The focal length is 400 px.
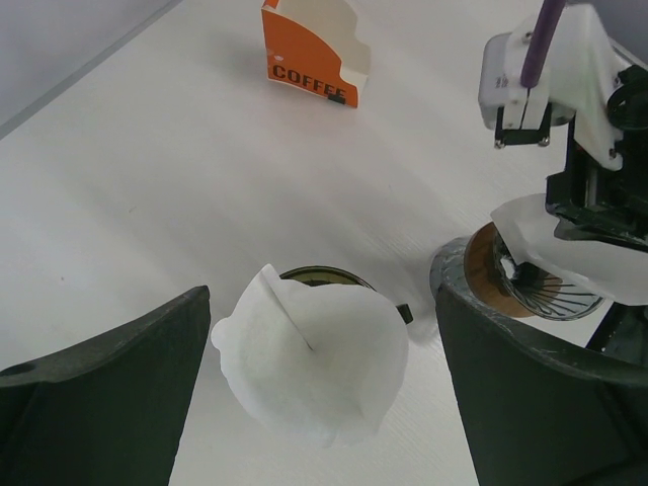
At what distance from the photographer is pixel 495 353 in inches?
3.82

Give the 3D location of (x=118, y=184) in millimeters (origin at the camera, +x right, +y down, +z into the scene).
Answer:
(-252, -74, 474)

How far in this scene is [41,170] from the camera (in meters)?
0.468

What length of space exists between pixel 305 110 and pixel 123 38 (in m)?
0.262

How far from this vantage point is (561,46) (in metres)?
0.174

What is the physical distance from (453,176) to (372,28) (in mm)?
247

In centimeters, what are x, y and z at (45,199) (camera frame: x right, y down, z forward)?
(-33.2, -5.4, 46.1)

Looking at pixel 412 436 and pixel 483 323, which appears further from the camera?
pixel 412 436

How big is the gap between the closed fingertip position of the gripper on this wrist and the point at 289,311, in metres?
0.130

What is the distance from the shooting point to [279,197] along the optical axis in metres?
0.491

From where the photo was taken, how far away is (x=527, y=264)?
1.315 feet

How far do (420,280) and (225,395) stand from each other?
262 mm

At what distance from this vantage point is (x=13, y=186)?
46.1cm

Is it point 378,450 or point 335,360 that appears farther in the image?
point 378,450

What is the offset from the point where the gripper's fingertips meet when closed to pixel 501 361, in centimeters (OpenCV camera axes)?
(4.3, 1.0, -5.6)

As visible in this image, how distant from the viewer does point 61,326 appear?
0.430 m

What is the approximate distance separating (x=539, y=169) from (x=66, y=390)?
0.592 metres

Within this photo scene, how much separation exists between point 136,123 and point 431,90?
1.298 feet

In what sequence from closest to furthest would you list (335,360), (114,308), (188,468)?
(335,360)
(188,468)
(114,308)

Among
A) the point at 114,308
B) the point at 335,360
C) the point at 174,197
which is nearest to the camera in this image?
the point at 335,360

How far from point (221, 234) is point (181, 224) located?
4.8 centimetres

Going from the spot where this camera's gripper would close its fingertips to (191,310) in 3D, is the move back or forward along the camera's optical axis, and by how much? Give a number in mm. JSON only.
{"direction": "back", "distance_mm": 22}

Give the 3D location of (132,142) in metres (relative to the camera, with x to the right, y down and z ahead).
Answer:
(-0.243, -0.129, 0.488)

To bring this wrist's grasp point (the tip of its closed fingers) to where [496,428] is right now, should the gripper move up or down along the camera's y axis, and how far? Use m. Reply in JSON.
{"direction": "down", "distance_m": 0.028}

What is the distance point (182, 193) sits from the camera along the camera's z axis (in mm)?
479

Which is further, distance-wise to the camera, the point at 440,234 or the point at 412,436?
the point at 440,234

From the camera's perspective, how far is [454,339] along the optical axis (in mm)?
129
